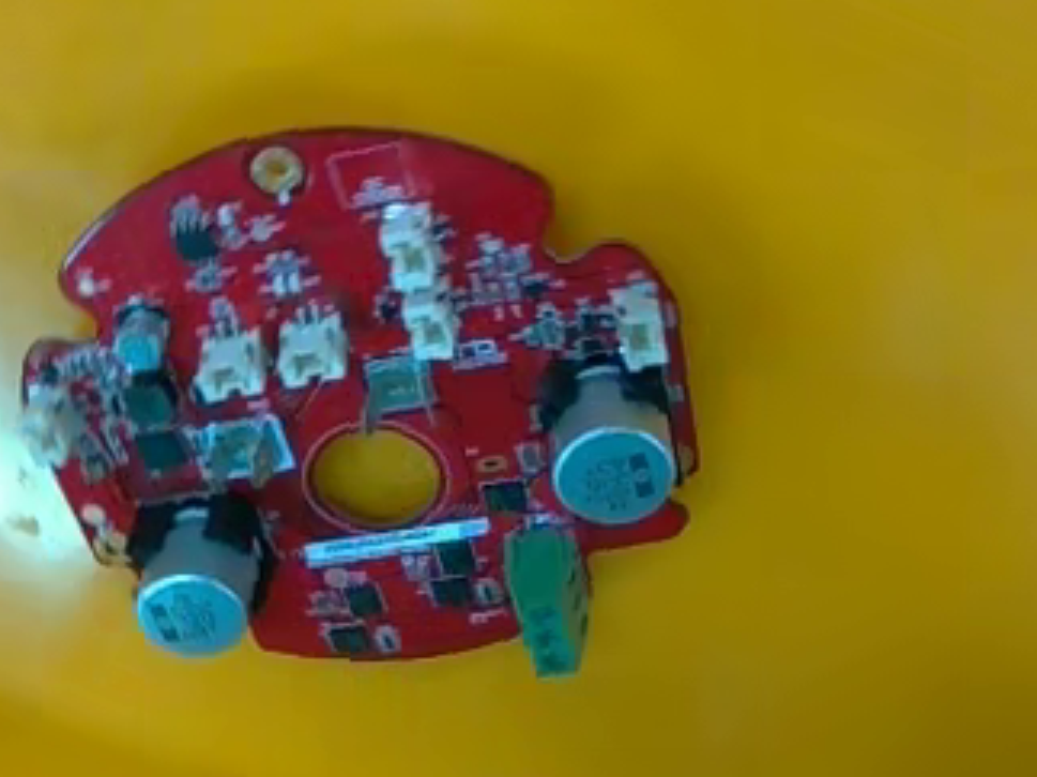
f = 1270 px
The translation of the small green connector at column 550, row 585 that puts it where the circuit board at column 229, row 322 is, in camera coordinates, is 4.3 cm left, 3.8 cm up and 1.4 cm back.
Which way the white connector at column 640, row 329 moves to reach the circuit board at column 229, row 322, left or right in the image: left.
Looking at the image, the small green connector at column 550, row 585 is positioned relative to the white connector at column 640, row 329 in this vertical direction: down.
